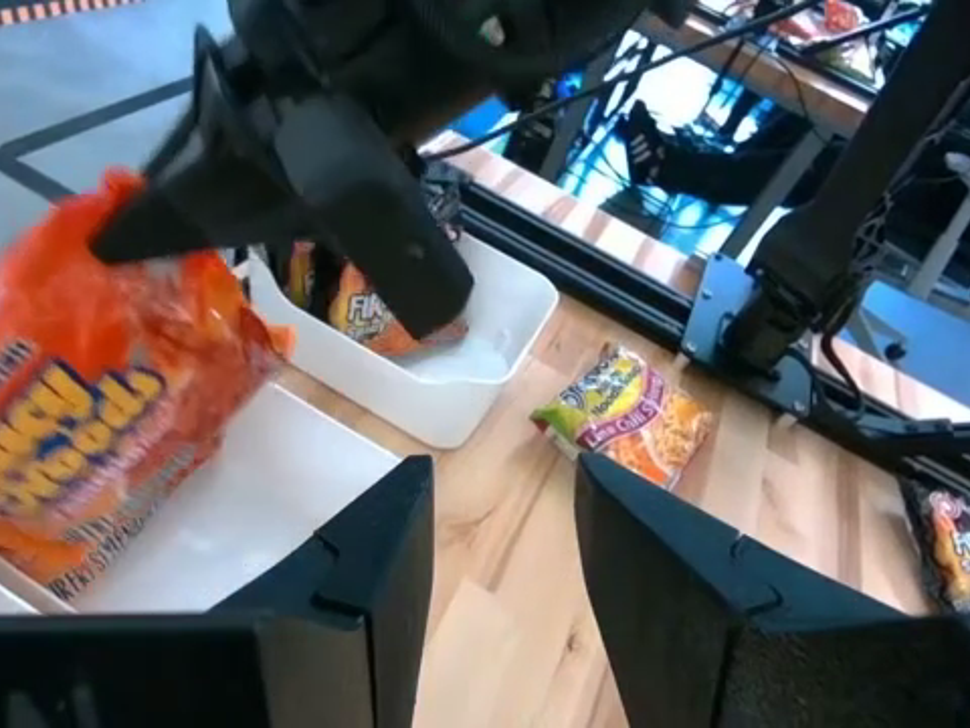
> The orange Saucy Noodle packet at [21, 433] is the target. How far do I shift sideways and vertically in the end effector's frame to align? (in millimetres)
158 left, 43 down
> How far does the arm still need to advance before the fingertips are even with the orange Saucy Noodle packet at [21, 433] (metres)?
0.108
